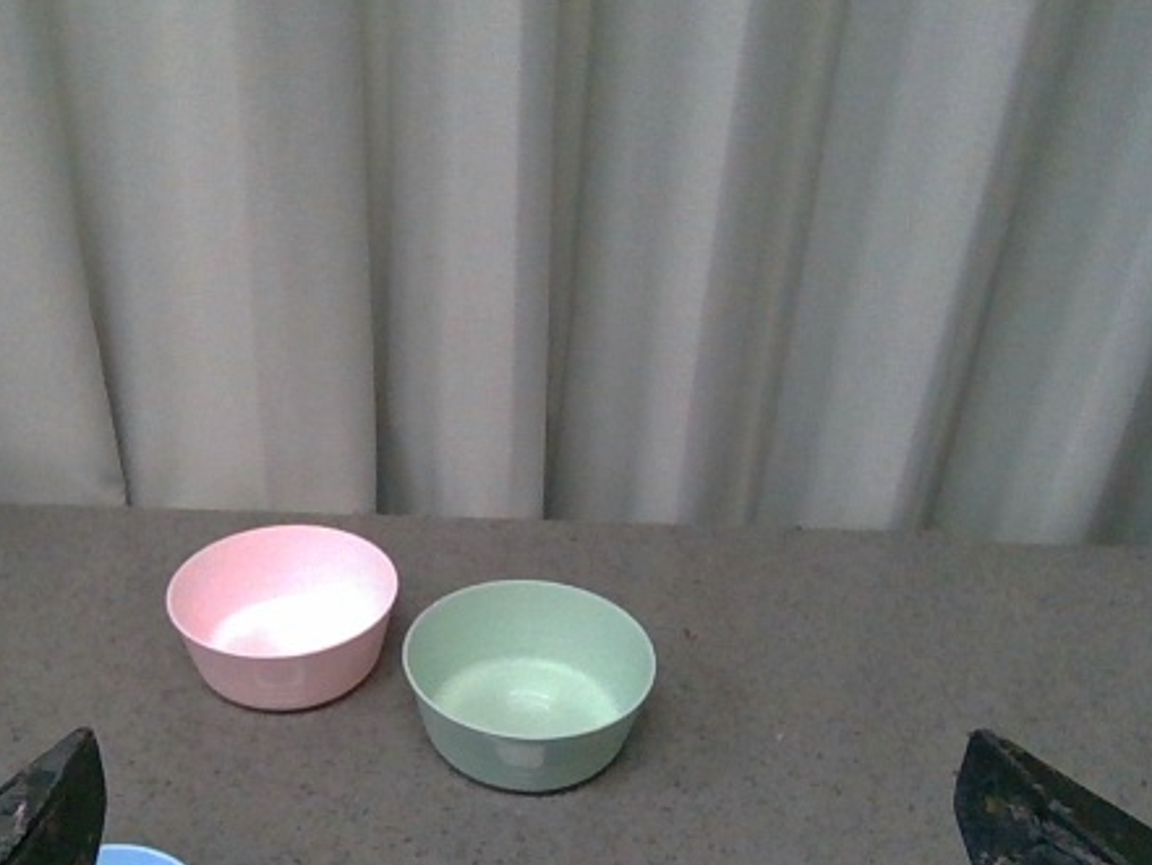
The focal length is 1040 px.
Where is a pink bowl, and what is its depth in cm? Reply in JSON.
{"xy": [280, 610], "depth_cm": 59.9}
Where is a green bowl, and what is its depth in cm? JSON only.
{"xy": [531, 675], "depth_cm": 54.4}
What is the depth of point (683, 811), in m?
0.469
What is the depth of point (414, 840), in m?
0.456
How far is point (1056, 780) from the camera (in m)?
0.089
